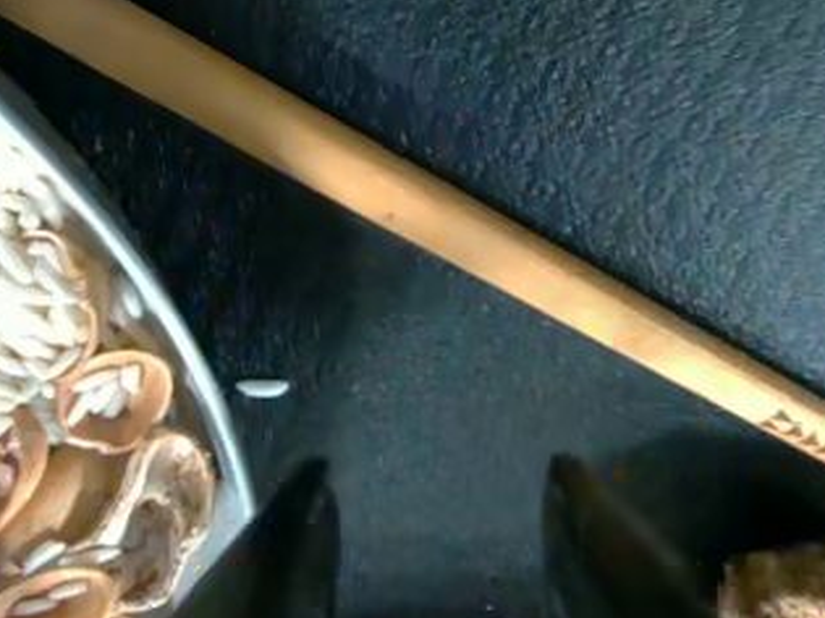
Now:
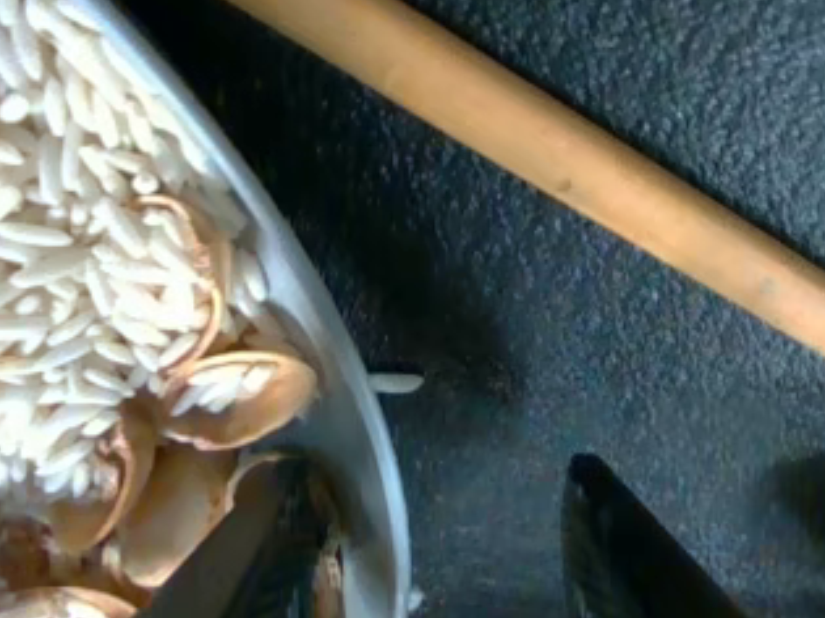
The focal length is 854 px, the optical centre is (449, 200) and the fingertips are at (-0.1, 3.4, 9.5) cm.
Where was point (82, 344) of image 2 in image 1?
out of view
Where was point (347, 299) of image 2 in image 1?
[218, 315]
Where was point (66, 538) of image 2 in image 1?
out of view
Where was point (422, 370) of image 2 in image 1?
[287, 376]
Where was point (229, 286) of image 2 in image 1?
[106, 306]
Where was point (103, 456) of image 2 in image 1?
[0, 458]
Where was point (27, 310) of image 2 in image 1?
out of view
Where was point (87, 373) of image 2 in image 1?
out of view
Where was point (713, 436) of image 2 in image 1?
[548, 428]
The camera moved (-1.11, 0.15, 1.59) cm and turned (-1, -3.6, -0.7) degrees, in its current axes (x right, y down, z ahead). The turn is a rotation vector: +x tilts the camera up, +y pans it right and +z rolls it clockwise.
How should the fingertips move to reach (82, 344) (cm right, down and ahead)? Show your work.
In image 1: out of view, so can't triangulate
Estimated depth ≈ 7.8 cm
Right of the camera = (x - centre x) * depth / focal length = (82 - 449) * 7.8 / 854 = -3.4 cm
Down from the camera = (y - centre y) * depth / focal length = (344 - 200) * 7.8 / 854 = 1.3 cm
From the fingertips = (right, down, depth) - fingertips = (-3.4, 1.3, 7.8) - (-0.1, 3.4, 9.5) = (-3.3, -2.1, -1.7) cm
Between the fingers? no
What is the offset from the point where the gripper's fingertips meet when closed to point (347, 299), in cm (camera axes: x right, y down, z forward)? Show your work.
In image 1: (218, 315)
Lens distortion: small
With the camera's turn undone = (218, 315) rotated by (1, 3.6, 0.7) degrees = (274, 296)
Shift in x = 274 - 347 = -73 px
Pixels from centre = 274 - 449 = -175 px
Depth = (focal length * move right - pixels from centre * move ahead) / shift = (854 * (-1.11) - (-175) * 1.59) / (-73) = (-947.94 - (-278.25)) / (-73) = -669.69 / (-73) = 9.2 cm
Right of the camera = (x - centre x) * depth / focal length = (347 - 449) * 9.2 / 854 = -1.1 cm
Down from the camera = (y - centre y) * depth / focal length = (299 - 200) * 9.2 / 854 = 1.1 cm
From the fingertips = (right, down, depth) - fingertips = (-1.1, 1.1, 9.2) - (-0.1, 3.4, 9.5) = (-1.0, -2.3, -0.3) cm
Between the fingers? no
